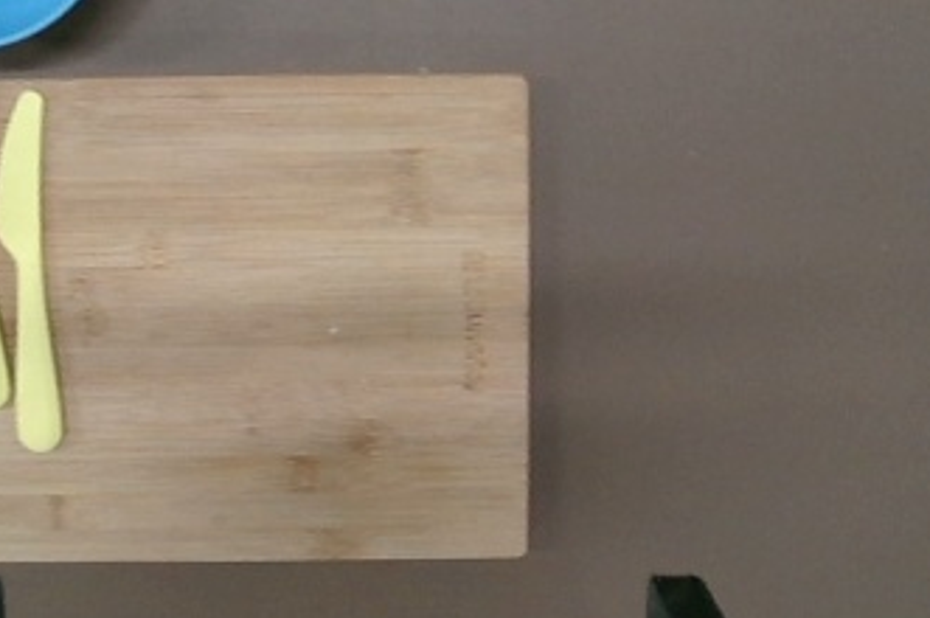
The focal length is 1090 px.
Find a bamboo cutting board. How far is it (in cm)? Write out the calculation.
Pixel: (290, 262)
Endpoints: (191, 80), (191, 557)
Apparent span = 557 - 80 = 477 px
True span ≈ 23.6 cm
Distance = focal length × true span / apparent span = 1090 × 23.6 / 477 = 53.9 cm
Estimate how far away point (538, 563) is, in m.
0.552
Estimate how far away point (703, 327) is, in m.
0.539
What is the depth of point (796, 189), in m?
0.532
